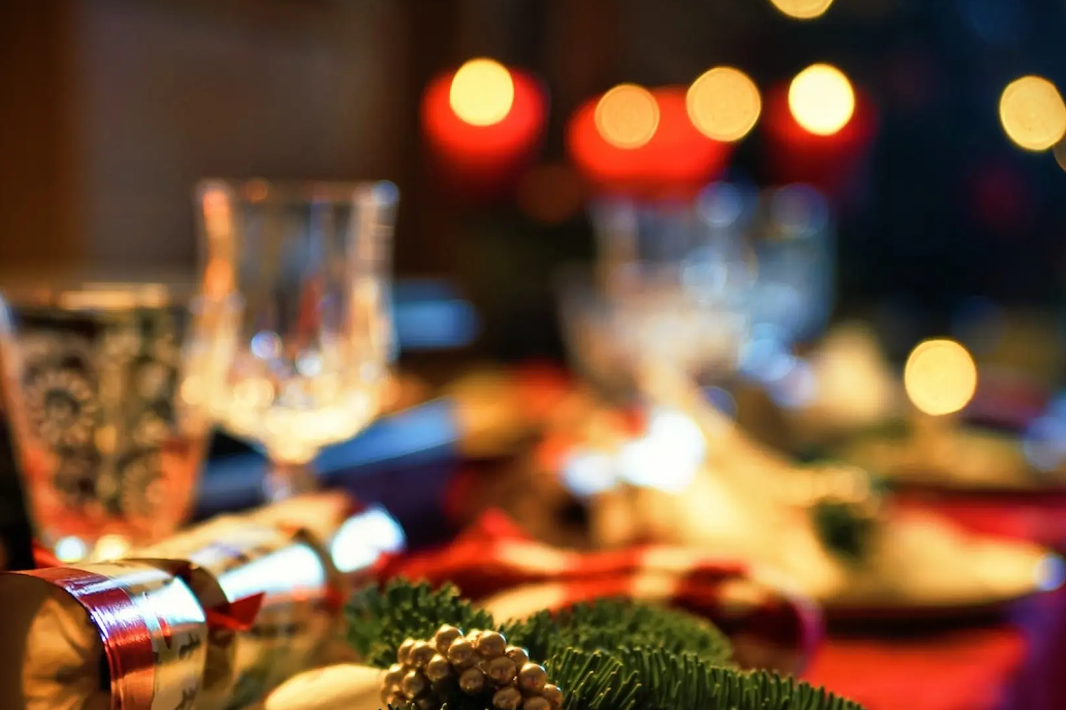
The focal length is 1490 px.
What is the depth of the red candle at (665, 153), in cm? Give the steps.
Opposite edges: (578, 168), (731, 145)
Physical size: about 29.3 cm
Apparent size = sqrt((731 - 578)^2 + (168 - 145)^2) = 155 px
Distance from the camera = focal length * physical size / apparent size = 1490 * 29.3 / 155 = 281.7 cm
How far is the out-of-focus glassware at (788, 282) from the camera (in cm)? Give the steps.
Opposite edges: (800, 184), (783, 375)
Physical size: about 26.5 cm
Apparent size = sqrt((800 - 783)^2 + (375 - 184)^2) = 192 px
Distance from the camera = focal length * physical size / apparent size = 1490 * 26.5 / 192 = 205.7 cm
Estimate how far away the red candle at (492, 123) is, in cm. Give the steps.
Opposite edges: (483, 58), (483, 187)
Physical size: about 21.5 cm
Apparent size = 187 - 58 = 129 px
Distance from the camera = focal length * physical size / apparent size = 1490 * 21.5 / 129 = 248.3 cm
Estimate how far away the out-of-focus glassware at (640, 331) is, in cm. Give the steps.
Opposite edges: (564, 331), (743, 331)
Physical size: about 19.6 cm
Apparent size = 743 - 564 = 179 px
Distance from the camera = focal length * physical size / apparent size = 1490 * 19.6 / 179 = 163.2 cm
